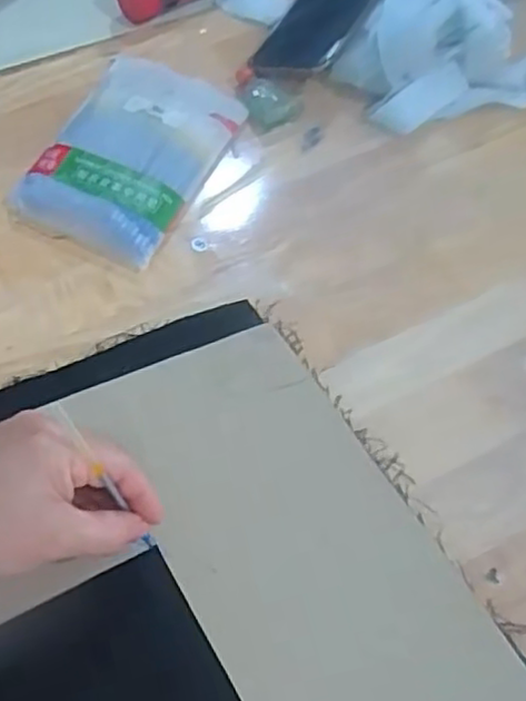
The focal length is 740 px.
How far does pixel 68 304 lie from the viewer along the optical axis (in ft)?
1.564

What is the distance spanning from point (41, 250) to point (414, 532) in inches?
11.83

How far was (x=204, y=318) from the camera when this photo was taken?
46.9cm

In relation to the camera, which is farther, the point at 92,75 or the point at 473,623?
the point at 92,75

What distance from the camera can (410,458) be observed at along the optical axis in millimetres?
446

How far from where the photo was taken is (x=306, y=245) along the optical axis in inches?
20.57

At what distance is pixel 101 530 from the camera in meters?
0.329

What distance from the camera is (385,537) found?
403 millimetres

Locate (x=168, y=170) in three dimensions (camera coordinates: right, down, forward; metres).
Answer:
(-0.068, -0.126, 0.529)

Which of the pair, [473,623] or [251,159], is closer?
[473,623]

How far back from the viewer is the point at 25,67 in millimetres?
590

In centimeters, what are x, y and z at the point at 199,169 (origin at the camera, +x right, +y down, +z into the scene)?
(-4.7, -12.9, 53.9)

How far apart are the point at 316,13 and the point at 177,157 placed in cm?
18.3

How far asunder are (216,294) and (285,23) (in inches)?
10.59

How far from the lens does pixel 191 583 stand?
0.379 meters

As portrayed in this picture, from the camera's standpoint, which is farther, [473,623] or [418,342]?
[418,342]

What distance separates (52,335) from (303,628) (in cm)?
23.4

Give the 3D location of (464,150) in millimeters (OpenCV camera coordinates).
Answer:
(149, -149, 590)

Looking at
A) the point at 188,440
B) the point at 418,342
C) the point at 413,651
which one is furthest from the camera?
the point at 418,342

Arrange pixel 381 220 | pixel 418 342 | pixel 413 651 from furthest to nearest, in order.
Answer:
pixel 381 220 → pixel 418 342 → pixel 413 651

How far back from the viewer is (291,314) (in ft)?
1.600

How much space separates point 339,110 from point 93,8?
0.773 ft

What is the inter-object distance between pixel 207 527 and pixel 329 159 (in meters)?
0.307
